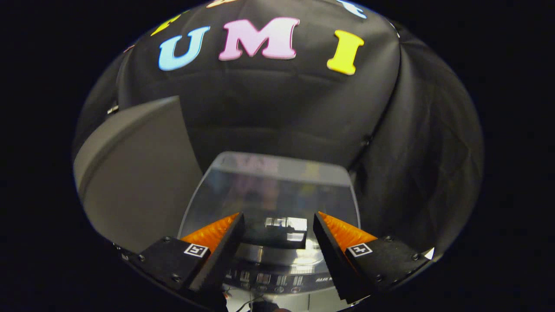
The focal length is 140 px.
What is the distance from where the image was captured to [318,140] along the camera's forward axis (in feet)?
2.776

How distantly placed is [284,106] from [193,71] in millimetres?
550

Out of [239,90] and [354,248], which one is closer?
[354,248]

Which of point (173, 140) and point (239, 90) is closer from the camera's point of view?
point (173, 140)

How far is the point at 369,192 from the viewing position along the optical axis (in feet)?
2.798

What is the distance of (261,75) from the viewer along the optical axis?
0.555 meters

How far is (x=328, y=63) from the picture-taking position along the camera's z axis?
19.97 inches

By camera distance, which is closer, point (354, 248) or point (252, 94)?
point (354, 248)

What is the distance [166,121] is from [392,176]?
1.028 m

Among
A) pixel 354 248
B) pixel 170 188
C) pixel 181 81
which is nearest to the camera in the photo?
pixel 354 248

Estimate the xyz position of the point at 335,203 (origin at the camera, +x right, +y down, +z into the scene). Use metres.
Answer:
(0.134, 0.116, 0.318)

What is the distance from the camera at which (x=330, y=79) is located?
0.575 meters

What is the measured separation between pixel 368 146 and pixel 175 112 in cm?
106.1

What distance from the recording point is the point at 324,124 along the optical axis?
76.8cm

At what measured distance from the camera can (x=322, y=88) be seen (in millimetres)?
614

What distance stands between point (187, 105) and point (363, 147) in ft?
3.887

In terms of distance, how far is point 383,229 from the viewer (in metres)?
0.647

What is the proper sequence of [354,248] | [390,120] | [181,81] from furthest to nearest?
[390,120] → [181,81] → [354,248]

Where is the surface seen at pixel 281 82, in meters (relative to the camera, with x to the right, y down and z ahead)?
(0.004, -0.438, 0.590)

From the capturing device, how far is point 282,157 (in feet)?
3.030

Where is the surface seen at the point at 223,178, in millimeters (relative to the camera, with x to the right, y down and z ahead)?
(-152, 51, 351)

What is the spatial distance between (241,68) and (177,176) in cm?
60.7

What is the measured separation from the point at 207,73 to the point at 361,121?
36.71 inches
